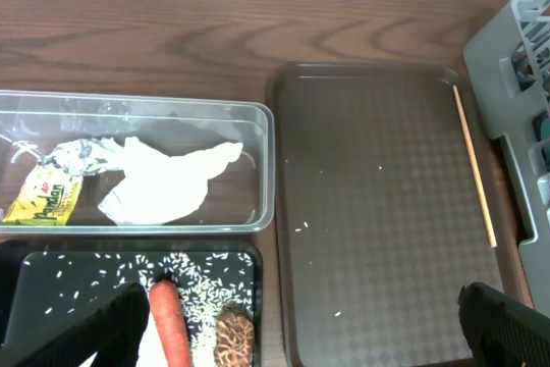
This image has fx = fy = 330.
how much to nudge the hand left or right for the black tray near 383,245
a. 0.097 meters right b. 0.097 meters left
a.

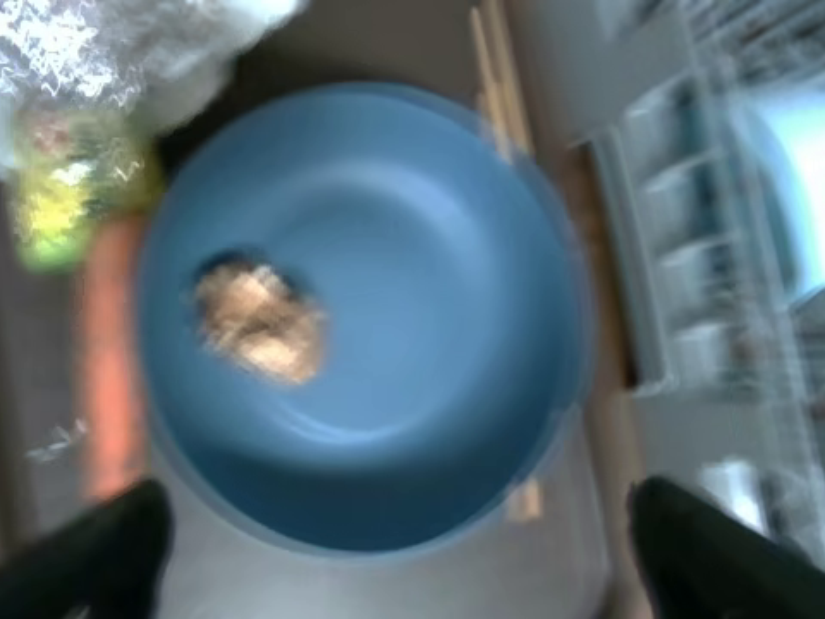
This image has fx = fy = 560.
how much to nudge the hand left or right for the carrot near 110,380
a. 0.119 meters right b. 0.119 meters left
b.

